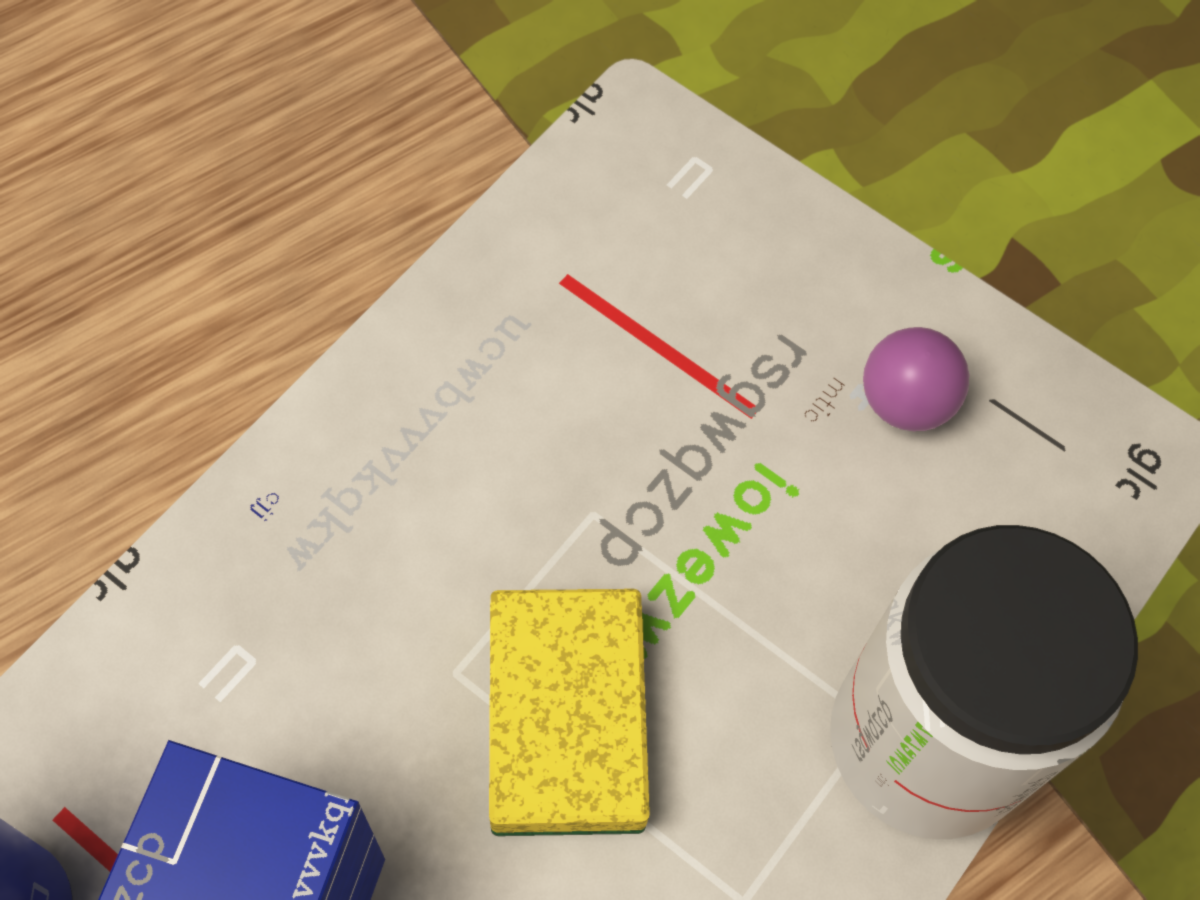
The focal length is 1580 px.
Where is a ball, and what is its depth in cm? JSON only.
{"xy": [916, 379], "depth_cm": 62.7}
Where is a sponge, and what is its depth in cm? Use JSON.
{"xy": [567, 713], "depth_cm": 58.0}
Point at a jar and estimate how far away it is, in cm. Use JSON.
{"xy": [983, 681], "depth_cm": 47.8}
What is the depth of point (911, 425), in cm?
64.0
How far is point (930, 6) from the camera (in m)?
1.628
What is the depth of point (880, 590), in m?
0.631
